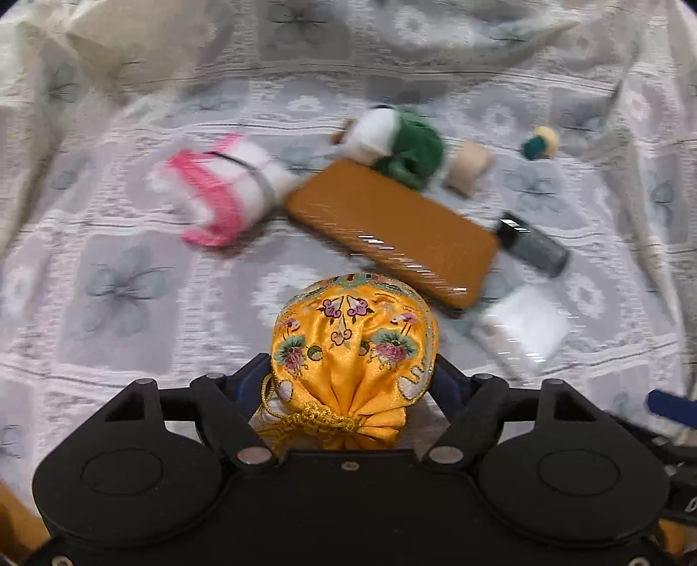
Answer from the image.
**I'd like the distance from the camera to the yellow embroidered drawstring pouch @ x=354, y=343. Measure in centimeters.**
around 11.6cm

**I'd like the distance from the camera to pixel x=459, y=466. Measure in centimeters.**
around 5.5cm

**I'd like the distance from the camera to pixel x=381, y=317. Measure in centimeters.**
around 12.4cm

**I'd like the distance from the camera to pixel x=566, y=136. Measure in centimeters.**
around 33.3cm

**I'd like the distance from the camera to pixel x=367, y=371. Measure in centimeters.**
around 11.2cm

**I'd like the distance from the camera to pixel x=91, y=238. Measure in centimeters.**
around 19.8cm

